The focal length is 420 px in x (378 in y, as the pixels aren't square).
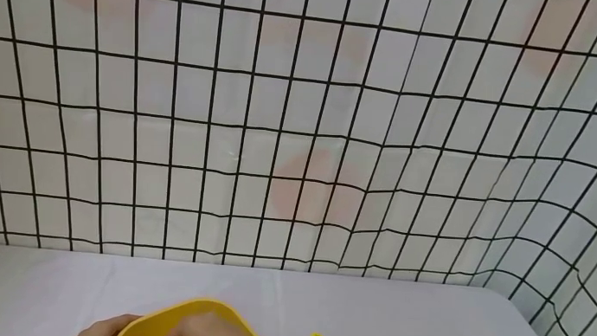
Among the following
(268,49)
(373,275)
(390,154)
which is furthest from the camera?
(373,275)

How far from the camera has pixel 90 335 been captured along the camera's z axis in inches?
16.96

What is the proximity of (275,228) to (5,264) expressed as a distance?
1.428 feet

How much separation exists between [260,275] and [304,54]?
404mm

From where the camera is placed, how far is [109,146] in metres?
0.589

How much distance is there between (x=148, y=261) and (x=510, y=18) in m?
0.659

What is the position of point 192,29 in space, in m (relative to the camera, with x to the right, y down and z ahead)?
(-0.135, -0.197, 0.526)

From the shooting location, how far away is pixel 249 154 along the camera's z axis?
62.4 centimetres

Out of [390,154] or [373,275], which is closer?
[390,154]

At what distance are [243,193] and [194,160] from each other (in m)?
0.098

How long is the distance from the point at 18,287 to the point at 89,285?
10.2 centimetres

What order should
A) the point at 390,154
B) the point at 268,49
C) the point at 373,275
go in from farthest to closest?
the point at 373,275 > the point at 390,154 > the point at 268,49

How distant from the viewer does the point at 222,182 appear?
0.639 meters

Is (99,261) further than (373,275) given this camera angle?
No

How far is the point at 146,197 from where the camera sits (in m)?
0.636

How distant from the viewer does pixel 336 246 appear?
71.5 cm

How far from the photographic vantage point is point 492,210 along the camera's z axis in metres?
0.727

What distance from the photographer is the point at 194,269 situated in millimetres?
688

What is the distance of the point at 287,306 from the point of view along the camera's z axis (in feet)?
2.137

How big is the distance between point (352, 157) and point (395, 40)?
188 mm

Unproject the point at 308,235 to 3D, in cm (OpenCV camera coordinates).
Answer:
(1.6, 12.5, 70.4)

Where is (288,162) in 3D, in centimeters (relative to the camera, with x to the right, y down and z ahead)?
(-1.6, -0.9, 63.6)
